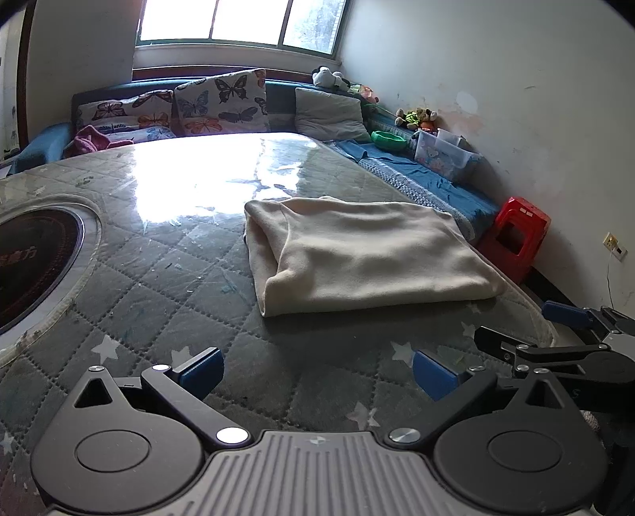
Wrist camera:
1. Find the distance between the table seen at (166, 286) and the camera. Answer in a sentence.
The table seen at (166, 286) has a depth from the camera of 220 mm.
2. How far off is point (489, 491) from whoever took this picture? Answer in a sentence.
Point (489, 491) sits 35 mm from the camera.
3. how far away is the folded cloth seen at (365, 254) from the camera in this shot
Answer in a sentence.
In camera coordinates, the folded cloth seen at (365, 254) has a depth of 268 mm.
4. Who's farther from the camera here, point (460, 456) or point (488, 200)? Answer in a sentence.
Between point (460, 456) and point (488, 200), the object deeper in the scene is point (488, 200).
5. How far is the folded cloth seen at (365, 254) from the table seen at (166, 286)? Answer in a sentence.
Between the folded cloth seen at (365, 254) and the table seen at (166, 286), the distance is 176 mm.
6. Looking at this photo, what's the depth of point (114, 323)? Answer in a sentence.
The distance between the lens and point (114, 323) is 178 mm.
